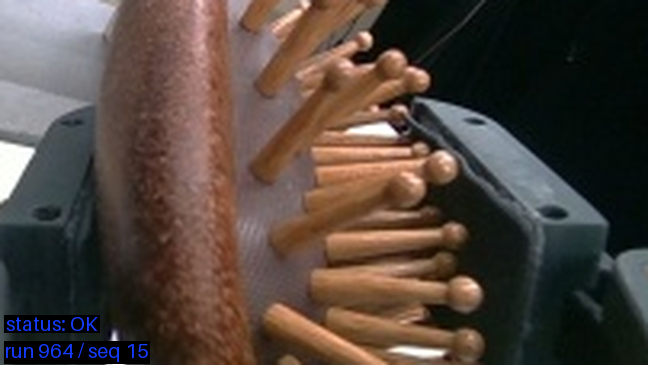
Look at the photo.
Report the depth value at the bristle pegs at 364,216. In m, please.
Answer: The depth is 0.094 m.
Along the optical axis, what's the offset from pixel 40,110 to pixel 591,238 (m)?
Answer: Something like -1.417 m.
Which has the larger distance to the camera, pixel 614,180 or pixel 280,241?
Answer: That's pixel 614,180.
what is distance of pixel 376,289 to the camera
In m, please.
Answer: About 0.094 m from the camera.
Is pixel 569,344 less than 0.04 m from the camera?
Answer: No.
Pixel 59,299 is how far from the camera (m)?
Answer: It's roughly 0.077 m from the lens.
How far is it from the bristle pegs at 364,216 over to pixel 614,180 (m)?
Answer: Looks like 1.393 m.
